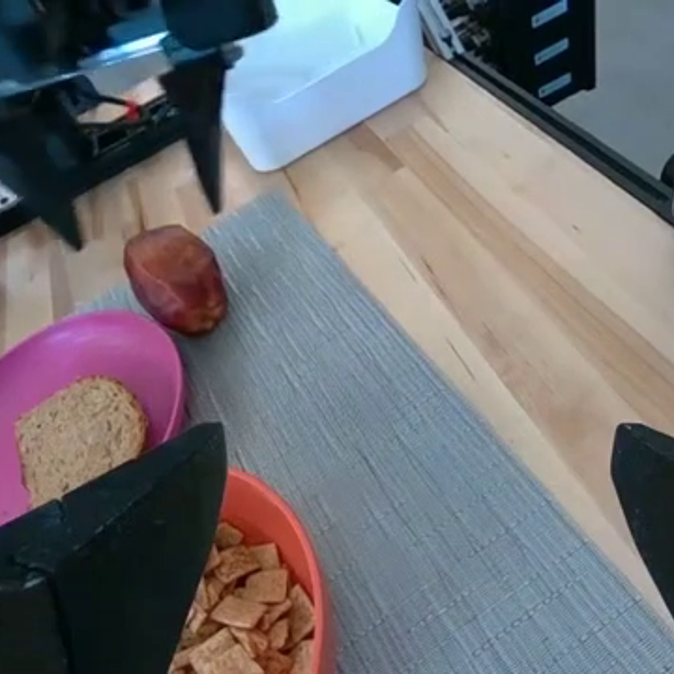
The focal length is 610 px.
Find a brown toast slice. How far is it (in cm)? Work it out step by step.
Pixel: (81, 433)
Endpoints: (20, 463), (137, 402)
Span in pixels = √((137 − 20)² + (463 − 402)²) = 132 px
Real span ≈ 8.3 cm
Distance = focal length × real span ÷ span in pixels = 610 × 8.3 ÷ 132 = 38.4 cm
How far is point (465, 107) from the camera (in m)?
0.501
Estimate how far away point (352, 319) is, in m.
0.392
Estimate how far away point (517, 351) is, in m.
0.339
